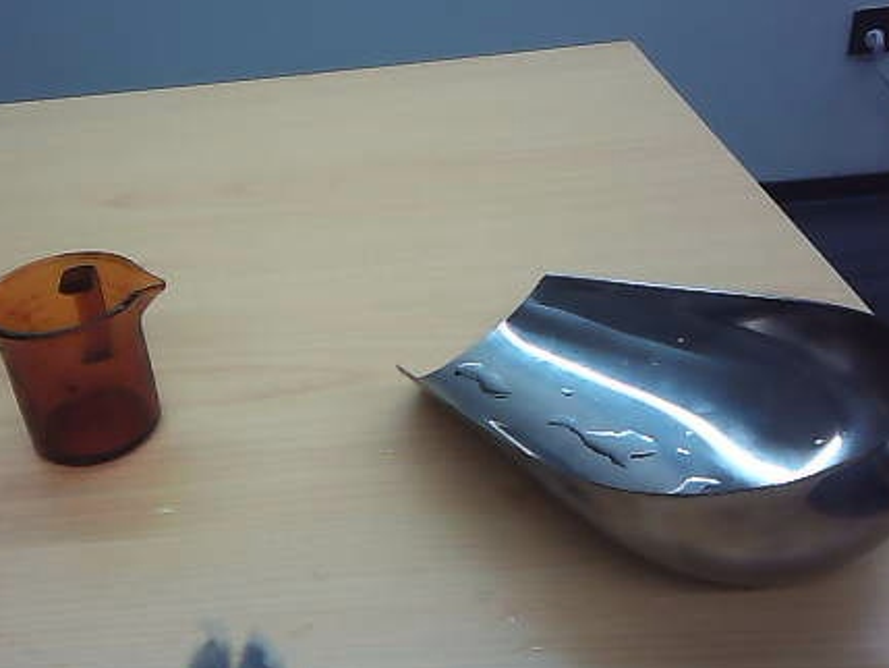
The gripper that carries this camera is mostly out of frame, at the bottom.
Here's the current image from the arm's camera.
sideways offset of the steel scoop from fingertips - 128 mm right
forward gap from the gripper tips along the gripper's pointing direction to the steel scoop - 191 mm
